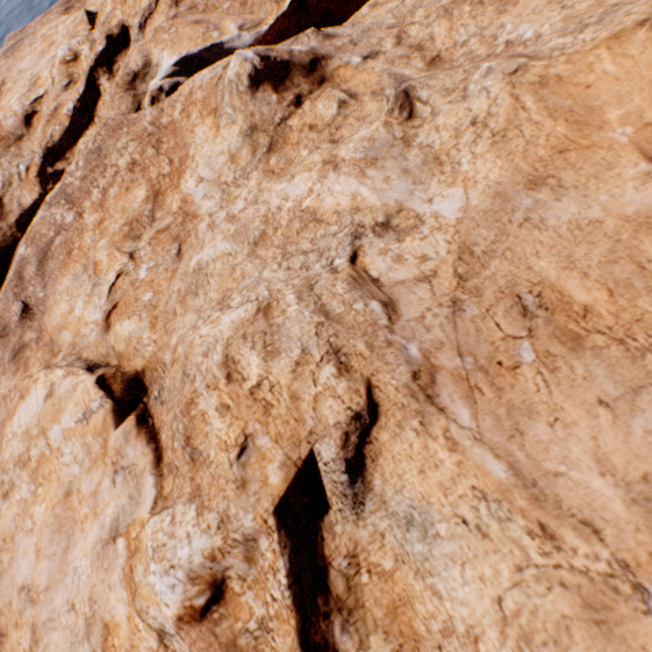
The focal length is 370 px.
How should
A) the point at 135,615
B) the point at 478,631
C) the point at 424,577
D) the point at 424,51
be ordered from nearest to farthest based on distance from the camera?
the point at 478,631 → the point at 424,577 → the point at 135,615 → the point at 424,51

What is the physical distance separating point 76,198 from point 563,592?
95.0 feet

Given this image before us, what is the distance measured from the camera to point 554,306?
39.9 ft

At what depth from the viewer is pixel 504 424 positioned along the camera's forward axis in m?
10.6

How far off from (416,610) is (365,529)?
240 cm

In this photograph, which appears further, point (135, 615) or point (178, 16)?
point (178, 16)

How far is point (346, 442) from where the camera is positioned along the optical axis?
1140 centimetres

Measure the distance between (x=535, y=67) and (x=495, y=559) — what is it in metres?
16.5

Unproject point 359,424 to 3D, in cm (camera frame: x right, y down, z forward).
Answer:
(100, 302, 1137)

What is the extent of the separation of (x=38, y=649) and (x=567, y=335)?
21024 mm

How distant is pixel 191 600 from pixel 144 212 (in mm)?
19420

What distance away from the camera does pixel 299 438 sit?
11834 mm

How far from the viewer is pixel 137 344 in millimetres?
17632

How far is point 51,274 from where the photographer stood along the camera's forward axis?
69.9 ft

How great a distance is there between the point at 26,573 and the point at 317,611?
39.1 feet

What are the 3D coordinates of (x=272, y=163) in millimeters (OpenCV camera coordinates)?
(-2926, -8769, 20051)

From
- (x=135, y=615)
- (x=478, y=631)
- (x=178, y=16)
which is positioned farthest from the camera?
(x=178, y=16)

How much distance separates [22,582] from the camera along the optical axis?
13827 mm

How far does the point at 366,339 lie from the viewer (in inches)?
472

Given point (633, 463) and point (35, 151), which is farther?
point (35, 151)

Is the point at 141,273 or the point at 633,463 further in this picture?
the point at 141,273

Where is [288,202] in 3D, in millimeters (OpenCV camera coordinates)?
(-1787, -5789, 17507)

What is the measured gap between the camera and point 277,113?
2033cm
